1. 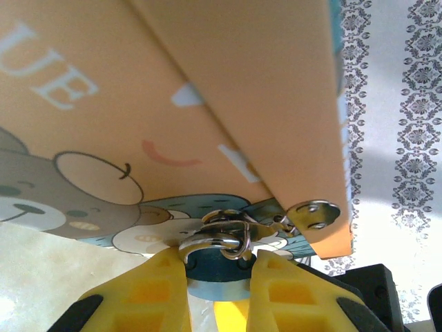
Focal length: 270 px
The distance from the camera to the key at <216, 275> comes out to 3.3 inches.
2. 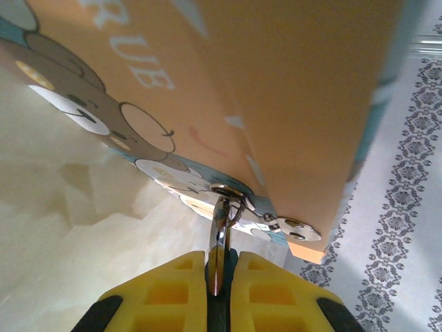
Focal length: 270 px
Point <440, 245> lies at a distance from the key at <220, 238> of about 27.4 inches.
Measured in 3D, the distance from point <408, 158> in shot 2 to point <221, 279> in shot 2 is 27.7 inches.
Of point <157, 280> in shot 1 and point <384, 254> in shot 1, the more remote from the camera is point <384, 254> in shot 1.
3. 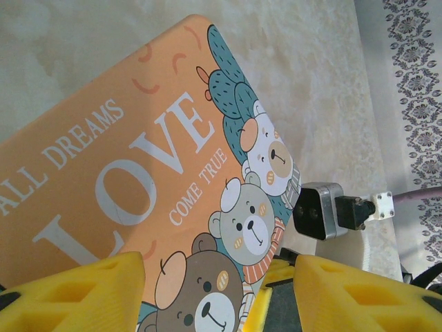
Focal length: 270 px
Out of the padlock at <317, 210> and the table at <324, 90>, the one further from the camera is the table.
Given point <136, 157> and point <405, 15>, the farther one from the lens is point <405, 15>.
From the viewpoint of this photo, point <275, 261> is 8.3 inches away.
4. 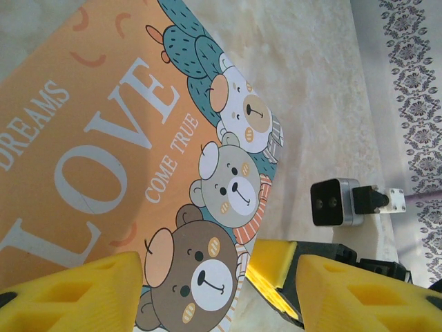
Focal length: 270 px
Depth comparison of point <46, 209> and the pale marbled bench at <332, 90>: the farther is the pale marbled bench at <332, 90>.
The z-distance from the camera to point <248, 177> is 6.0 inches.
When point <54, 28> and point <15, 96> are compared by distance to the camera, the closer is point <15, 96>.
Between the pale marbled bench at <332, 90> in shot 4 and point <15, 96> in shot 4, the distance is 17.5 inches.
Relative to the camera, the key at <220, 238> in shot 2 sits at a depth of 3.2 inches.
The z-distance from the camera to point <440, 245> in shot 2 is 22.5 inches.
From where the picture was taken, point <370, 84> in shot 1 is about 22.3 inches away.
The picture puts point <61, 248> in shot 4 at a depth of 3.3 inches.
